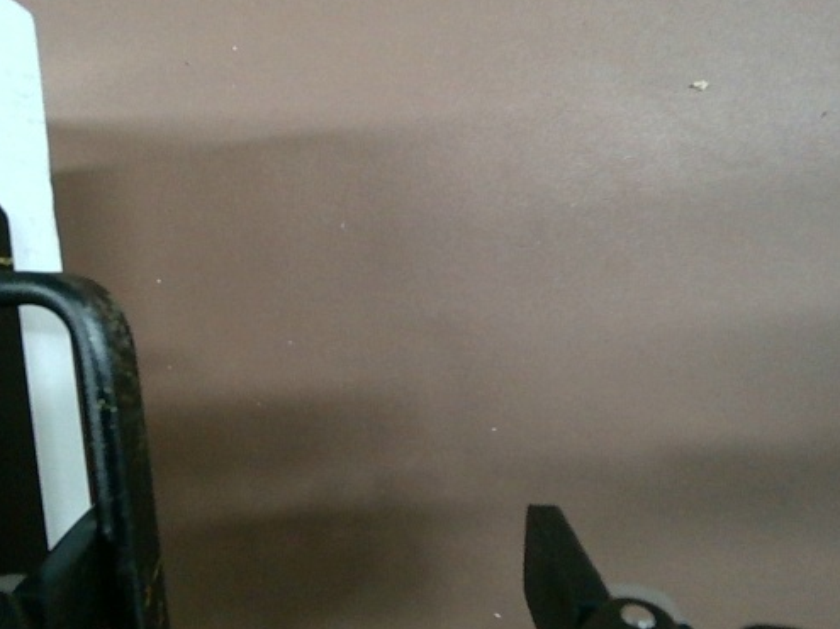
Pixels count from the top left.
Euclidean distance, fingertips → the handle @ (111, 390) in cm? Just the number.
6.8
